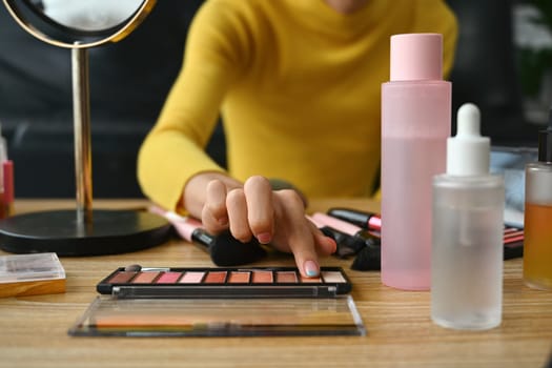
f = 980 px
- How long is the white dropper cap at (468, 145), measured along its longest visible side?
a) 0.024 m b) 0.059 m c) 0.015 m d) 0.038 m
- d)
- I need the width of the white dropper cap at (468, 145).
a) 0.012 m b) 0.044 m c) 0.083 m d) 0.023 m
- d)
- What's the distance from my viewpoint to the white dropper cap at (468, 145)?
a) 0.515 m b) 0.253 m
- a)
- The eyeshadow palette at (222, 303): how long?
a) 0.074 m b) 0.158 m
- b)
